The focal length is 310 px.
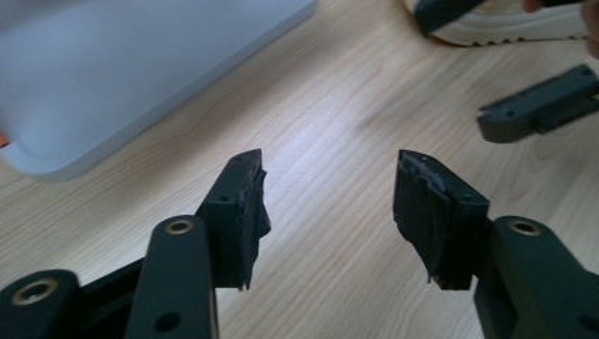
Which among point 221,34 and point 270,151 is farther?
point 221,34

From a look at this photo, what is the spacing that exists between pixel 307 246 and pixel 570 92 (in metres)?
0.139

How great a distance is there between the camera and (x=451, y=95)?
0.233 metres

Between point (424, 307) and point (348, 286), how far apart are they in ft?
0.146

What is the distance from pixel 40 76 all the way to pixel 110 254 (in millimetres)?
121

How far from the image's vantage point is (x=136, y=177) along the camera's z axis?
17.7 centimetres

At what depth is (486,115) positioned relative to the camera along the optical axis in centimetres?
13.3

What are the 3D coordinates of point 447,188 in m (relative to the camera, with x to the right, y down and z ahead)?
(0.038, 0.005, 0.078)

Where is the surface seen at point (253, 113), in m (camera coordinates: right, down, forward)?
(-0.031, -0.037, 0.204)

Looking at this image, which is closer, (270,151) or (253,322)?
(253,322)

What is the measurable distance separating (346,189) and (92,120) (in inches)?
6.17

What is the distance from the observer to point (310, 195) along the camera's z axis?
186mm

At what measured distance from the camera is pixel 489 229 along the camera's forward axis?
72 mm

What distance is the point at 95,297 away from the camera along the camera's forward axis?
0.063m

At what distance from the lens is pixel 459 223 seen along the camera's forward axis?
7.4cm

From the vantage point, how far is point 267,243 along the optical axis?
0.564 ft

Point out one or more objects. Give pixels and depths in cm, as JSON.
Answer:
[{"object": "wooden table", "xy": [332, 106], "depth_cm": 21.5}]

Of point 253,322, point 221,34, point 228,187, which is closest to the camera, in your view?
point 228,187
